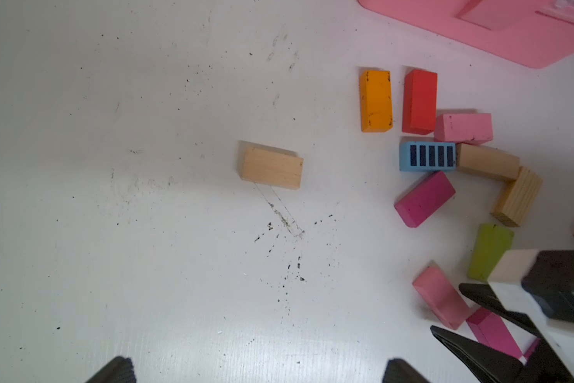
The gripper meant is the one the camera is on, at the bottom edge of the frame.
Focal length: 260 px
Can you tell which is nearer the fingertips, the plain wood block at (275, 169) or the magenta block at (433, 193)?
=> The plain wood block.
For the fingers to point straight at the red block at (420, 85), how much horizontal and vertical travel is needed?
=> Right: 0.171 meters, then up: 0.087 meters.
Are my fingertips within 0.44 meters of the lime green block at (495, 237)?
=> Yes.
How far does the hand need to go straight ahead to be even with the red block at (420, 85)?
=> 0.247 meters.
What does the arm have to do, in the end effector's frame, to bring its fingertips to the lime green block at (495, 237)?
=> Right: 0.258 meters, then down: 0.052 meters, then forward: 0.185 meters.
